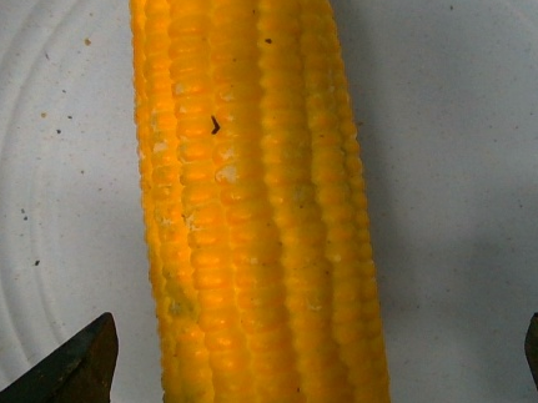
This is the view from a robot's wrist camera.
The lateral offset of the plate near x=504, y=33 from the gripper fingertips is 54 mm to the right.
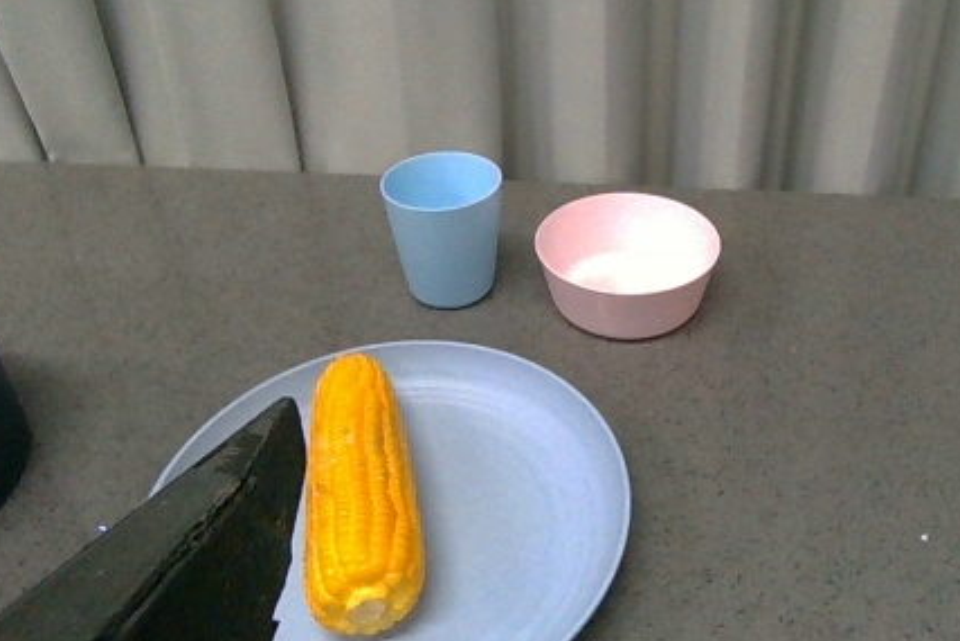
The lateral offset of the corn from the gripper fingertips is 101 mm to the left.
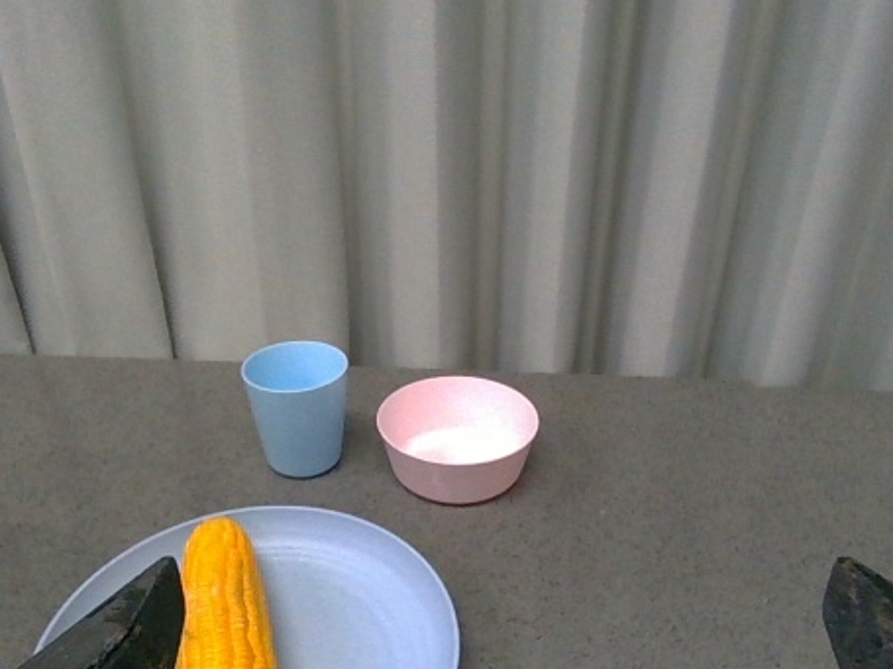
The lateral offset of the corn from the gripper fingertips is 105 mm to the left.
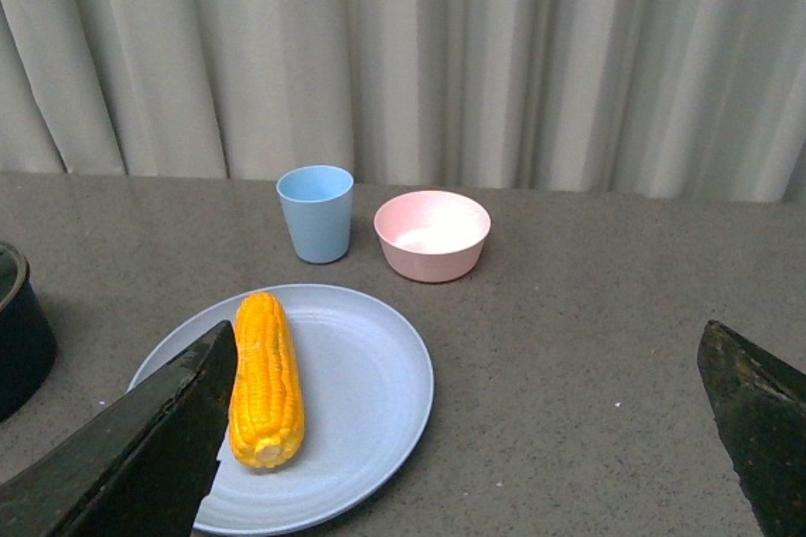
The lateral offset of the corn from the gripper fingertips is 105 mm to the left.
